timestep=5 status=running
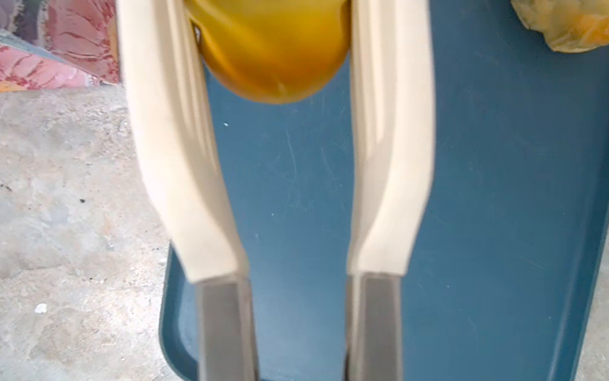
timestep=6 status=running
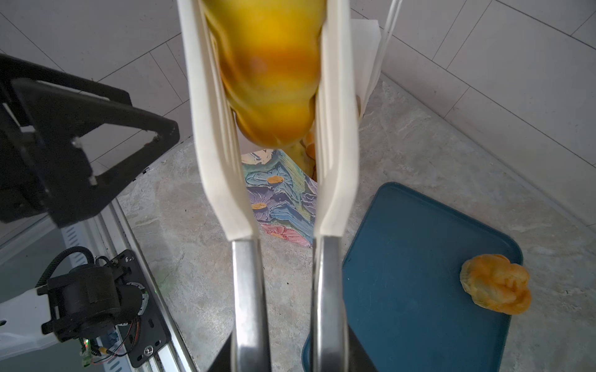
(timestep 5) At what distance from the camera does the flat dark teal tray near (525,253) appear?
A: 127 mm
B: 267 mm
B
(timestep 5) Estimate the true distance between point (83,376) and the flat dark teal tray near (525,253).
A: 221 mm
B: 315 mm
B
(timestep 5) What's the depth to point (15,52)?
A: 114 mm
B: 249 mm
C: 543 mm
B
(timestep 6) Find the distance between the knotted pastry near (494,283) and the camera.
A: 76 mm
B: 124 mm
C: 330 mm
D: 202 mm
C
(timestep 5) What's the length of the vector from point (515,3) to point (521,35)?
20 mm
